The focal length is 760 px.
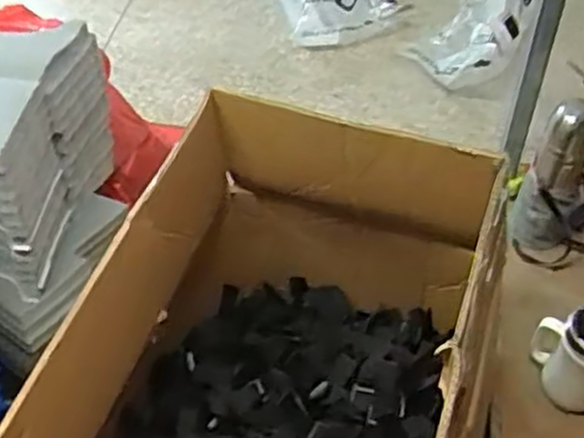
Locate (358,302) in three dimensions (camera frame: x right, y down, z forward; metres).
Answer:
(0.097, 0.122, 1.113)

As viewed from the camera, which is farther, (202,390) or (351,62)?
(351,62)

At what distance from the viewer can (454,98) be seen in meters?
1.592

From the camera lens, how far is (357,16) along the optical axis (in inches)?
66.05

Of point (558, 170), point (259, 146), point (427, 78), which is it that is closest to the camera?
point (259, 146)

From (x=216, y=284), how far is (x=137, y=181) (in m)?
0.195

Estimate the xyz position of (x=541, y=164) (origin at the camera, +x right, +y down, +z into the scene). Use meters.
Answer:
(0.338, -0.074, 1.031)

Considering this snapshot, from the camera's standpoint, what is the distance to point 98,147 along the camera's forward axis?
3.230 feet

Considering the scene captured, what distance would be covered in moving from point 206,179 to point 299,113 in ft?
0.705

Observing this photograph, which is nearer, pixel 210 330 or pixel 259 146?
pixel 259 146

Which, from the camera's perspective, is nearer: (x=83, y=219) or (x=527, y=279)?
(x=83, y=219)

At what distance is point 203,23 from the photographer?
177.7 centimetres

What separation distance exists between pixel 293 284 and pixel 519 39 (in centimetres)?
76.0

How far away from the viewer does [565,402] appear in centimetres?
96.6

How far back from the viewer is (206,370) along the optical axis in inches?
37.17

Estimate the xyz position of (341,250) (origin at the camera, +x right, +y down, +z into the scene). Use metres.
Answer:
(0.066, 0.042, 1.023)

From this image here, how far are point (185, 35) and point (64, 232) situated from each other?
92.6 cm

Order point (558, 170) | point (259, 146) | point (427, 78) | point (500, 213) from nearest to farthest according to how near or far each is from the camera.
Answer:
point (500, 213) < point (259, 146) < point (558, 170) < point (427, 78)

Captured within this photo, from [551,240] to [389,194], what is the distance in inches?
15.98

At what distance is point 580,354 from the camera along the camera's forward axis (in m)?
0.880

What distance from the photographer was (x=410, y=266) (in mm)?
997

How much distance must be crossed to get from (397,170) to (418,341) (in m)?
0.310

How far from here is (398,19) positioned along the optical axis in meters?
1.689
